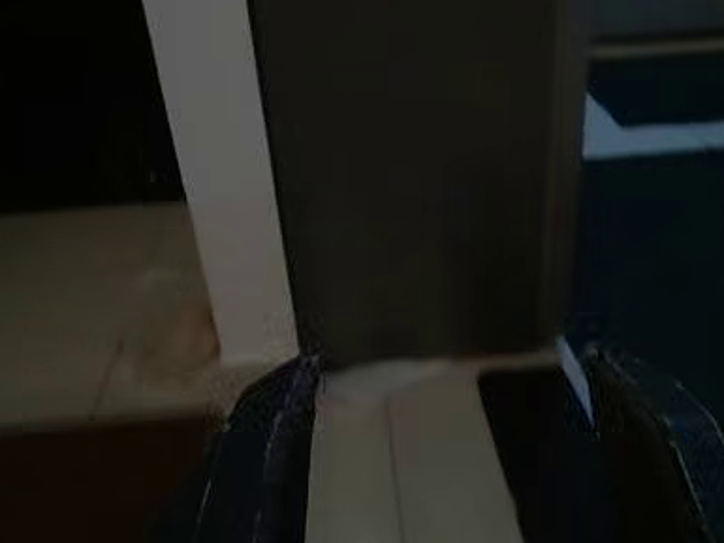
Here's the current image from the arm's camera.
[INFO] d(pixel [384, 496], pixel [629, 455]) (cm): 105.1
[INFO] farther of pixel [698, 481] and pixel [215, 354]: pixel [215, 354]
[INFO] viewer distance to pixel [642, 478] (cm): 9.0
[INFO] closer to camera (pixel [629, 455] vs pixel [384, 496]): pixel [629, 455]
[INFO] pixel [149, 6] distance from viewpoint (cm): 104.3
[INFO] depth reading for pixel [170, 40] (cm): 106.7
